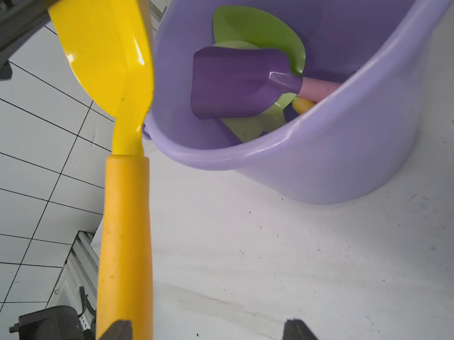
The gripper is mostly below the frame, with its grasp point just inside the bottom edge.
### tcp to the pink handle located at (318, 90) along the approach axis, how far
Roughly 0.187 metres.

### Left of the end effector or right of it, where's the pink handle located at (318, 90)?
Right.

